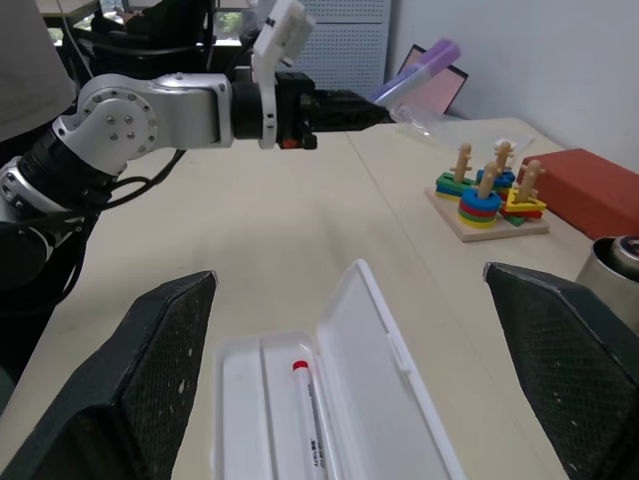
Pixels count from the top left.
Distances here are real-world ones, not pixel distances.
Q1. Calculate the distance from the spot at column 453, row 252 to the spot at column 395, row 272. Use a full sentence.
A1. The vector from the spot at column 453, row 252 to the spot at column 395, row 272 has a length of 3.5 in.

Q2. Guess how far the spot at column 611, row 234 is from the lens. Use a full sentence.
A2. Looking through the camera, the spot at column 611, row 234 is about 19.0 in away.

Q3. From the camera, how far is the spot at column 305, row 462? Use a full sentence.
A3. In camera coordinates, the spot at column 305, row 462 has a depth of 10.8 in.

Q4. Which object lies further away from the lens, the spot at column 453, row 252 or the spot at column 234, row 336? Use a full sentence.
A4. Of the spot at column 453, row 252 and the spot at column 234, row 336, the more remote from the camera is the spot at column 453, row 252.

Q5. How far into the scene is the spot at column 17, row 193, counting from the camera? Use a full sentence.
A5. The image puts the spot at column 17, row 193 at a depth of 11.1 in.

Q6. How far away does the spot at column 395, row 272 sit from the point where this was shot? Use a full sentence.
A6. The range from the camera to the spot at column 395, row 272 is 17.5 in.

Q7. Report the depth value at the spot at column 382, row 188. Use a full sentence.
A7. From the viewpoint of this photo, the spot at column 382, row 188 is 23.7 in away.

